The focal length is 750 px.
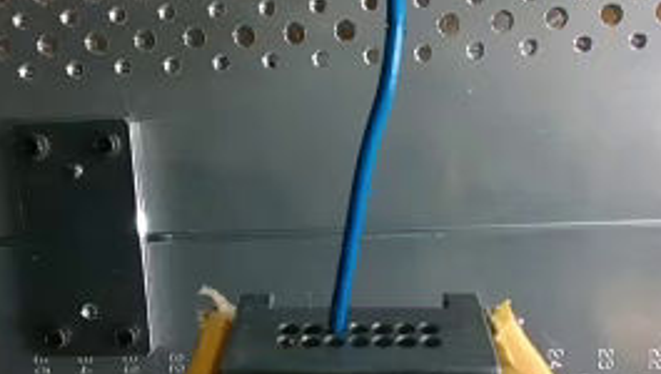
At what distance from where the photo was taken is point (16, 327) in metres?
0.327

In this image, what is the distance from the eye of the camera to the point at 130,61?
0.306 m

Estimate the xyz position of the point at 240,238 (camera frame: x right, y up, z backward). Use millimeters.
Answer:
(-37, -21, -312)

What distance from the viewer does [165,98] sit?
0.307m

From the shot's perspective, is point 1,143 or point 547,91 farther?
point 1,143

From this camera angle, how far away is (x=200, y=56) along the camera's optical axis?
303mm

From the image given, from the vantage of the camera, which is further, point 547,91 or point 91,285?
point 91,285

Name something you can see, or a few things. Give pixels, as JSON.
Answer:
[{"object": "black block", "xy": [362, 342]}]

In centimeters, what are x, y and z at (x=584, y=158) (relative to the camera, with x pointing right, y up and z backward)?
(9.9, 1.1, -29.2)

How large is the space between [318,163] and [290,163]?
0.44 inches

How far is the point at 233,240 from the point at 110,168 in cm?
5.7

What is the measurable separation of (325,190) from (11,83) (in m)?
0.135

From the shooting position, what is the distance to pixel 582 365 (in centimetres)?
30.3

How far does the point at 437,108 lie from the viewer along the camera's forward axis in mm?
296

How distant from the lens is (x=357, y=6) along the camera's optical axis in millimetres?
294

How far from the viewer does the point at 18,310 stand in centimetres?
32.5

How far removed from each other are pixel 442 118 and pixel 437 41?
0.030 meters
